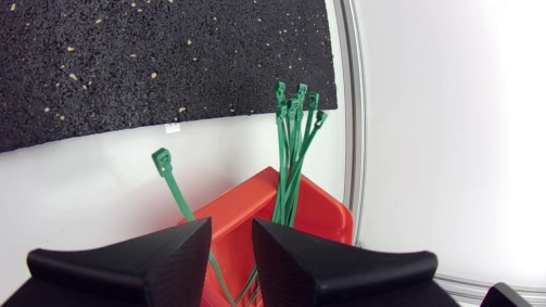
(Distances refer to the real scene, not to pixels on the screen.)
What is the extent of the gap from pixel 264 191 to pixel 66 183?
157mm

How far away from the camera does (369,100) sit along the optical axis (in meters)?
0.513

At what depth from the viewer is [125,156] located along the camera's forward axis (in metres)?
0.167

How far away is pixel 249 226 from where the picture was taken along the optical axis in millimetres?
288

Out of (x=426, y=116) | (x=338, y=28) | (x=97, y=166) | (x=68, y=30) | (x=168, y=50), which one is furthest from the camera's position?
(x=338, y=28)

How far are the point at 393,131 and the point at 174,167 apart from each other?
18.02 inches

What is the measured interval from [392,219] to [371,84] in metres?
0.309

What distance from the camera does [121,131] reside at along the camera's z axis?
162 mm

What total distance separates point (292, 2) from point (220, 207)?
11.72 inches

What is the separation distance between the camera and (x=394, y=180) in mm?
506

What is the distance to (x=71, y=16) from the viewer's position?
0.351 ft

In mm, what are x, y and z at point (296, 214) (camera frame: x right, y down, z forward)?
(25, 60, 242)

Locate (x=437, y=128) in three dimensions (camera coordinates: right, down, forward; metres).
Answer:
(0.346, -0.052, 0.428)

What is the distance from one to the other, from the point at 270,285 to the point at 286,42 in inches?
11.59

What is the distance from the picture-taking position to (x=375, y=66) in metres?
0.490

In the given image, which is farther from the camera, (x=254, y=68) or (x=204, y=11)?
(x=254, y=68)

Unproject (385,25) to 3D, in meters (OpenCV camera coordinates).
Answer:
(0.257, -0.276, 0.449)

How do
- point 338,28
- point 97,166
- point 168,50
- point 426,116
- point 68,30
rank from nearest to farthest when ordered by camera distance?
point 68,30
point 97,166
point 168,50
point 426,116
point 338,28

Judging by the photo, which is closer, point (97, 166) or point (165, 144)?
point (97, 166)

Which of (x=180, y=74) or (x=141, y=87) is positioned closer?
(x=141, y=87)

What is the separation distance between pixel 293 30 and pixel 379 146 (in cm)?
33.0

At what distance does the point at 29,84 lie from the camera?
0.093 m

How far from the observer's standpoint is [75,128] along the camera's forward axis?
125 mm
